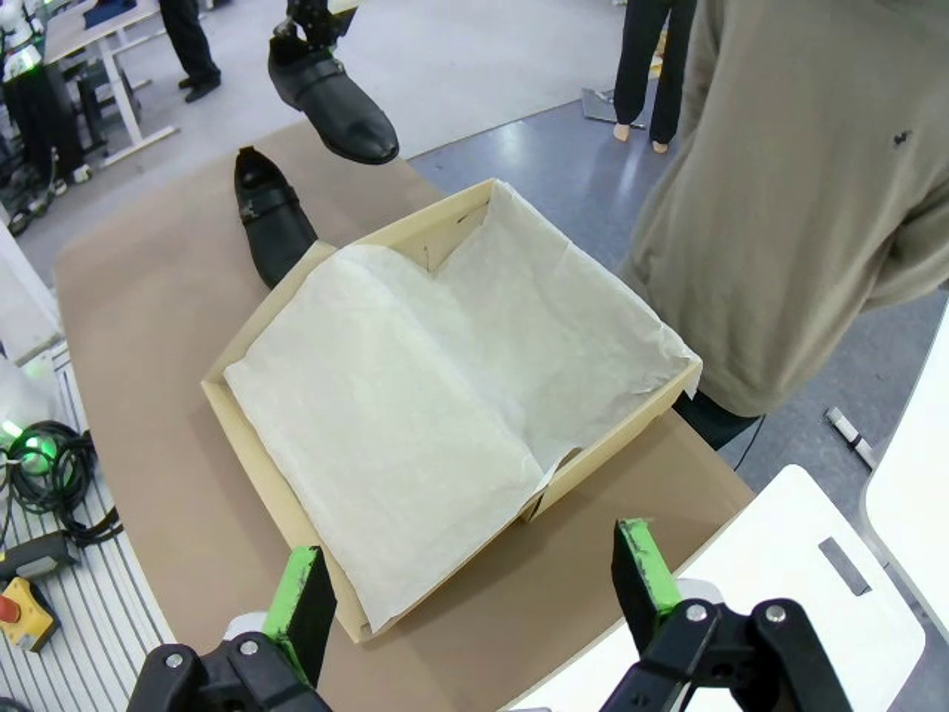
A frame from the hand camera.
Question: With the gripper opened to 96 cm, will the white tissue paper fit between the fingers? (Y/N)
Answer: Y

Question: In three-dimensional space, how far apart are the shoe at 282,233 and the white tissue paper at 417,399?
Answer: My estimate is 33.1 cm.

